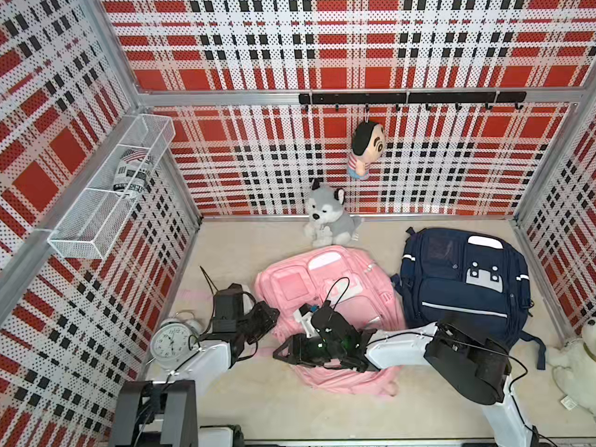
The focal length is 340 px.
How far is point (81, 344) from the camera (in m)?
0.736
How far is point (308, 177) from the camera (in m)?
1.178
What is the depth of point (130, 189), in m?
0.733
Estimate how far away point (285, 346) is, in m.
0.822
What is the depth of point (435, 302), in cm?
95.5
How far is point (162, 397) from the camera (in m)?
0.468
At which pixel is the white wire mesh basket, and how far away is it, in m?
(90, 229), 0.695 m
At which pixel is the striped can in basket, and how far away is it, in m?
(132, 174), 0.746 m
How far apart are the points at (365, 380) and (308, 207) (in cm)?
52.1
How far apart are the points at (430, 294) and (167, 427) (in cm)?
73.5
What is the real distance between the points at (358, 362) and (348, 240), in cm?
51.8
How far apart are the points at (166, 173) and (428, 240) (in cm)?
85.6
